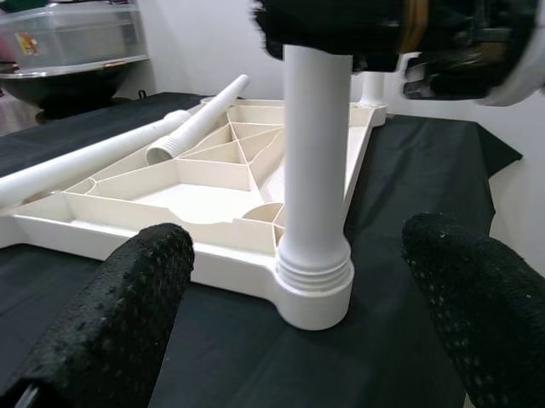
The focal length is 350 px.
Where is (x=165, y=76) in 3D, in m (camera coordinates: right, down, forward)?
(-0.288, -0.336, 0.913)

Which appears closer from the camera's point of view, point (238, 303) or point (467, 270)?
point (467, 270)

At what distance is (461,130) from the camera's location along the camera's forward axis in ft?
1.872

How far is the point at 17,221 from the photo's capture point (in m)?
0.326

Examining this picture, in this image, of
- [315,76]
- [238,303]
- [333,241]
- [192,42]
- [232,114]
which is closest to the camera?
[315,76]

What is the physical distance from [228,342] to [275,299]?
0.046 metres

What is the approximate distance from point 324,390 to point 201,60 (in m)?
0.809

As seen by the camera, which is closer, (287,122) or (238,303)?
(287,122)

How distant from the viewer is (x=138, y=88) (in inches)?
38.73

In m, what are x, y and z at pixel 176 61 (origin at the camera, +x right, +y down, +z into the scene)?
(-0.249, -0.360, 0.876)

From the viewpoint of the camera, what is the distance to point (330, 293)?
22.7cm

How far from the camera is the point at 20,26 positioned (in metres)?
0.815

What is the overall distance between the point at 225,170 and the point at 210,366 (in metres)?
0.248

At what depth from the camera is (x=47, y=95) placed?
83.9cm

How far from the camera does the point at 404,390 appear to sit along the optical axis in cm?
20.5

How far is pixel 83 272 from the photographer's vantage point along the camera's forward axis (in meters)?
0.301

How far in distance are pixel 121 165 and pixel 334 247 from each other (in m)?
0.301

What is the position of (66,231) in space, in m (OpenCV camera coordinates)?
(-0.189, 0.026, 0.313)

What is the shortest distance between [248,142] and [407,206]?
0.241 meters

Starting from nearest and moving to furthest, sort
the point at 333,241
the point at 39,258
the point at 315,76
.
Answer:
the point at 315,76
the point at 333,241
the point at 39,258

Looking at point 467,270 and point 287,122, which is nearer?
point 467,270

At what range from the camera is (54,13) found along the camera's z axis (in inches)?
29.90

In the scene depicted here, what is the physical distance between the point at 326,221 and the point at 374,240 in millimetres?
129
